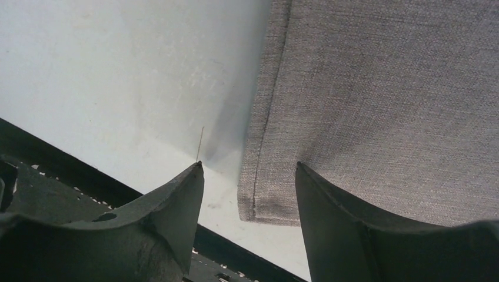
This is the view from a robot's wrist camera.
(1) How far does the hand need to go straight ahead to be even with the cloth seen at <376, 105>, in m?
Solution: about 0.015 metres
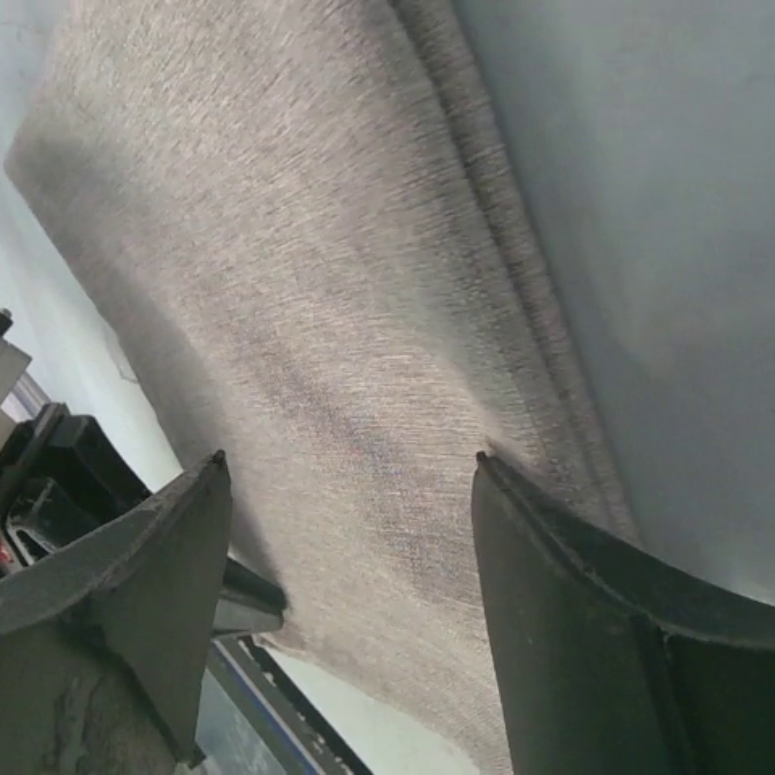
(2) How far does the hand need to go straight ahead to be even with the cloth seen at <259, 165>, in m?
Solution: about 0.060 metres
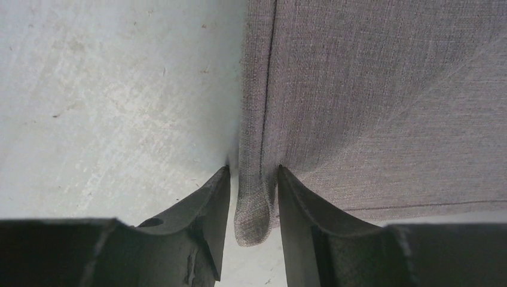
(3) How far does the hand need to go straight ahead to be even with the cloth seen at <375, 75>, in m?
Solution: about 0.030 metres
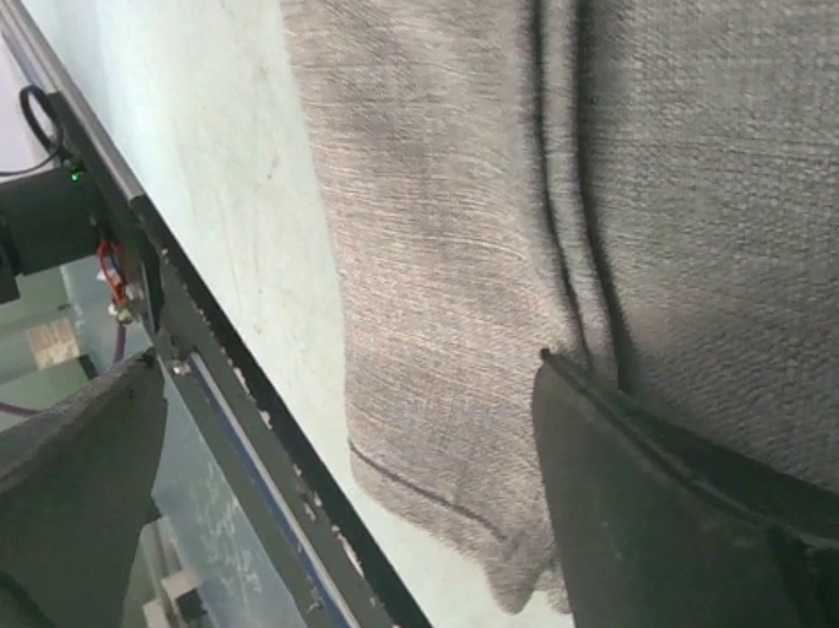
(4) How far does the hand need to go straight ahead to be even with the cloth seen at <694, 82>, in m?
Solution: about 0.007 metres
